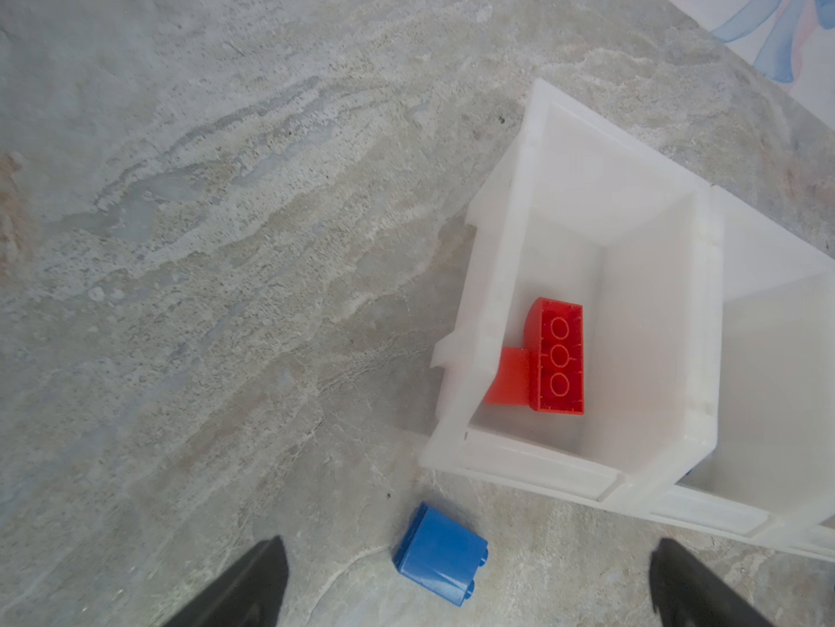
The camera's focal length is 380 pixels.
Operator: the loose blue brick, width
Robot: 4.0 cm
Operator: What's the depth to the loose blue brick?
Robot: 19.0 cm
